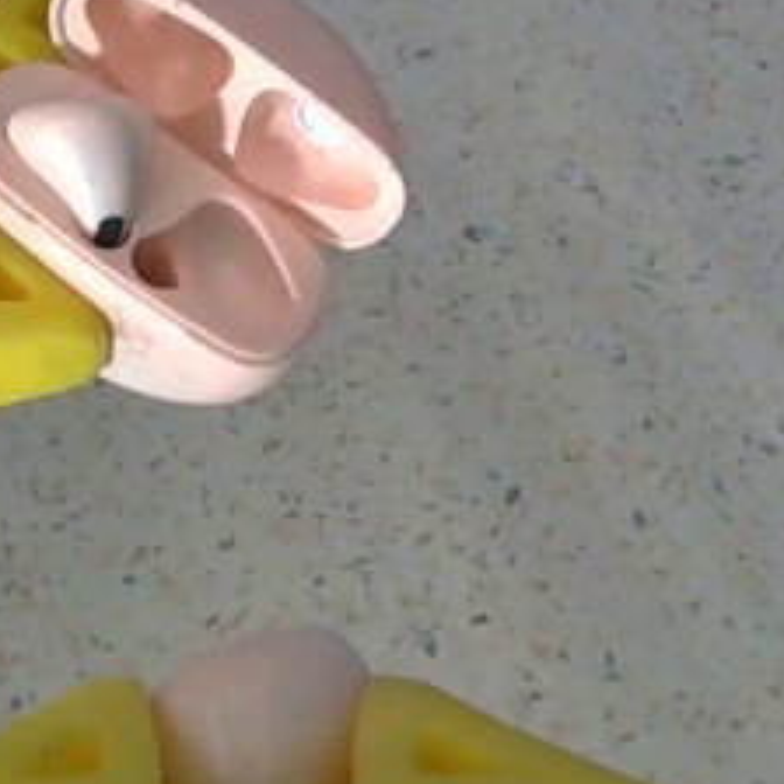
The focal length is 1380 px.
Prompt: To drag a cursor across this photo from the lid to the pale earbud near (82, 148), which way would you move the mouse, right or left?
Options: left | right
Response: left

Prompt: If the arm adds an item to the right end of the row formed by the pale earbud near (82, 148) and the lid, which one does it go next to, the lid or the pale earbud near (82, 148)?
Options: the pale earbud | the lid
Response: the lid

